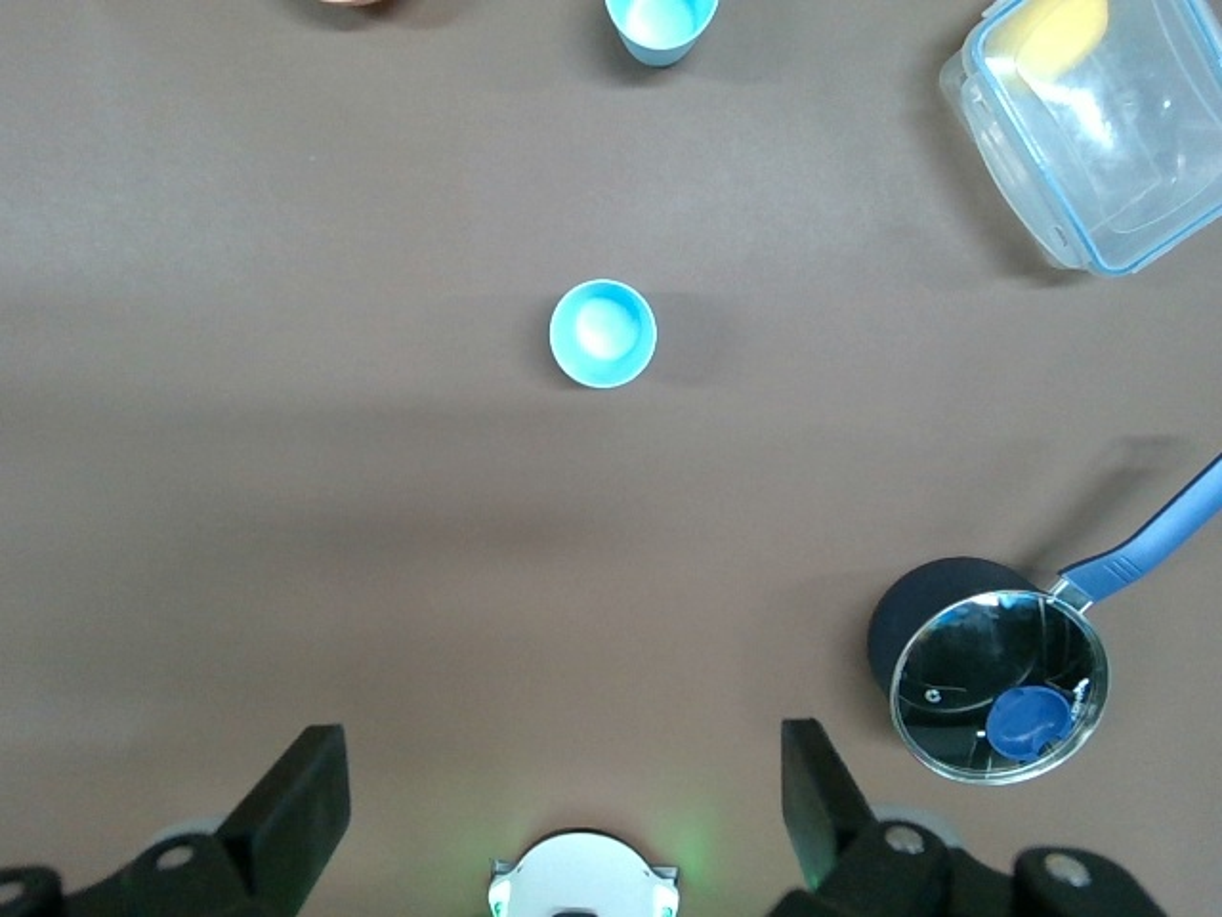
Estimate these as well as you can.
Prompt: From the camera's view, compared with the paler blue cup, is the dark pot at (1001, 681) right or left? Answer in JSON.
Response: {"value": "right"}

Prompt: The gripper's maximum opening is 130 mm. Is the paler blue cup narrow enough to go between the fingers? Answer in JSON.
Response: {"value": true}

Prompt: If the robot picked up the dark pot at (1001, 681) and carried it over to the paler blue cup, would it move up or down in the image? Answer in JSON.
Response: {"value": "up"}

